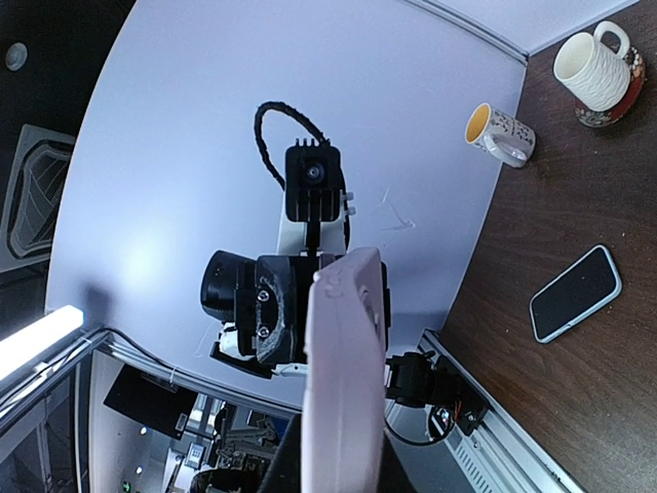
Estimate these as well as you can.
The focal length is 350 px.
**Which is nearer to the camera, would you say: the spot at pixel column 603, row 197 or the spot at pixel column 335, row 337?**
The spot at pixel column 335, row 337.

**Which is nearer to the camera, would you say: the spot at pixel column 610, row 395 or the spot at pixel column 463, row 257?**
The spot at pixel column 610, row 395.

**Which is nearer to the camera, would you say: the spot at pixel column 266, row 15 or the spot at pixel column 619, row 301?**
The spot at pixel column 619, row 301.

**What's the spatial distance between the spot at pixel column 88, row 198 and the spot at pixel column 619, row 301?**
About 0.974 meters.

